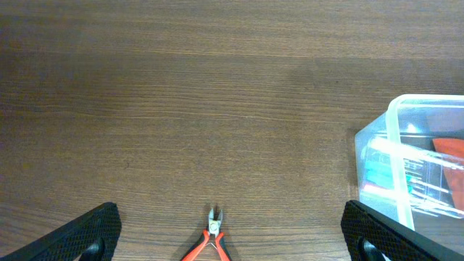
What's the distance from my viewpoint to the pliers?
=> 280 mm
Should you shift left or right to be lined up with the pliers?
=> left
